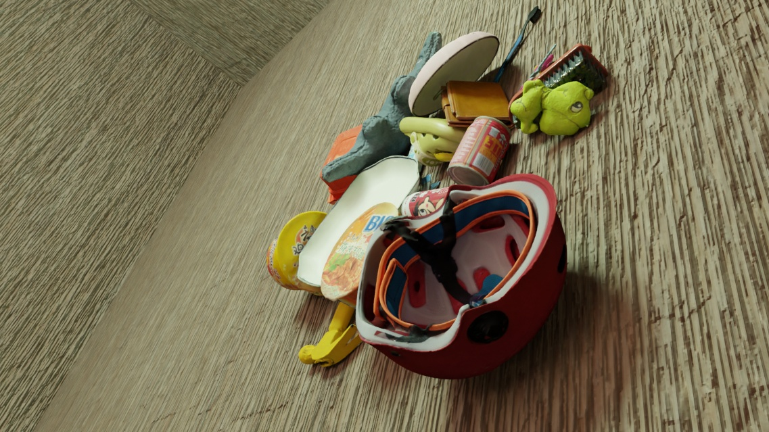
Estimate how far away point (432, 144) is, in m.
0.984
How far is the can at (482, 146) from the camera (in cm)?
89.4
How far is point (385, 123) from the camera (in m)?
1.096
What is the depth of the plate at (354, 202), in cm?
100.1
